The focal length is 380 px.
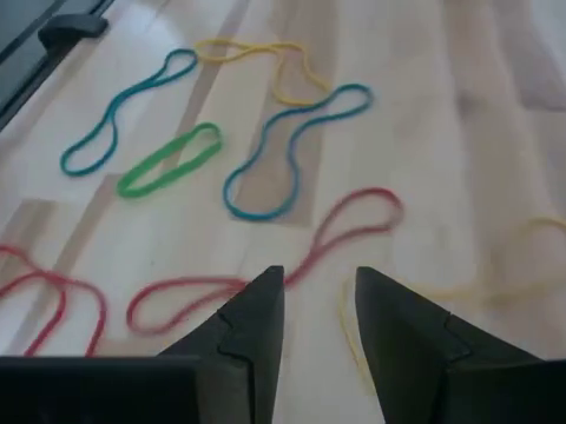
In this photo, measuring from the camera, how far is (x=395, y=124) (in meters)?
0.258

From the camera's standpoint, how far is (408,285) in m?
0.189

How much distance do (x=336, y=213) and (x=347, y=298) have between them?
0.168ft

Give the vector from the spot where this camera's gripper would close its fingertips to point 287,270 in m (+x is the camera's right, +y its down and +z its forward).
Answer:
(-0.009, 0.011, 0.088)

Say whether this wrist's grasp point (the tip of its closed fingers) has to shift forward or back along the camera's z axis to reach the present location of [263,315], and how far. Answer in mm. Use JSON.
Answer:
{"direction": "back", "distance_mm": 35}

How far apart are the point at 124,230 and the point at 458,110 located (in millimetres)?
231

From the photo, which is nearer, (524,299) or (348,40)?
(524,299)

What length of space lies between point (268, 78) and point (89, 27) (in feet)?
0.606

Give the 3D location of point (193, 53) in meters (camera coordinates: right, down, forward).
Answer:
(-0.075, -0.133, 0.322)

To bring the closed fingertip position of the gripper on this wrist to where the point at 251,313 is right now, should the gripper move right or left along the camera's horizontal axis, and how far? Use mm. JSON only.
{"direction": "left", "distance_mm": 17}

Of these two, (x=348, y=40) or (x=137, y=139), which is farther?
(x=348, y=40)

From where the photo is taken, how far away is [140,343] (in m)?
0.178

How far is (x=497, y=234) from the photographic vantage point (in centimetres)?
20.3

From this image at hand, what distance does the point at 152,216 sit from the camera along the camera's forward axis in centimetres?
22.3

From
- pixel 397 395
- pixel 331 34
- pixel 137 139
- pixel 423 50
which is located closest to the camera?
pixel 397 395

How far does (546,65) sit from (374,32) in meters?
0.135

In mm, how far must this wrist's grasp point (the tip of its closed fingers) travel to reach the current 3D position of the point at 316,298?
82

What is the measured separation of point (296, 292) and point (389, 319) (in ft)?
0.369

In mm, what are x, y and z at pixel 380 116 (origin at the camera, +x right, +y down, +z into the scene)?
(67, -66, 264)

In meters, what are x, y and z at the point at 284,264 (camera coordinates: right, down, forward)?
(0.001, 0.027, 0.199)

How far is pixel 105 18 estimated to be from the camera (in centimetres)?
36.8

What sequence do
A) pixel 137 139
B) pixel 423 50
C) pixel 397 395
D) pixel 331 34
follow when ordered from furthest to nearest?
pixel 331 34 → pixel 423 50 → pixel 137 139 → pixel 397 395

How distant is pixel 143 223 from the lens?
8.64 inches

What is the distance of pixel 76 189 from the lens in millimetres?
238

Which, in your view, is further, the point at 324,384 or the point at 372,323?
the point at 324,384

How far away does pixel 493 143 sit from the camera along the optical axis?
24.4cm

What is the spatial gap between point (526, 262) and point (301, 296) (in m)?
0.116
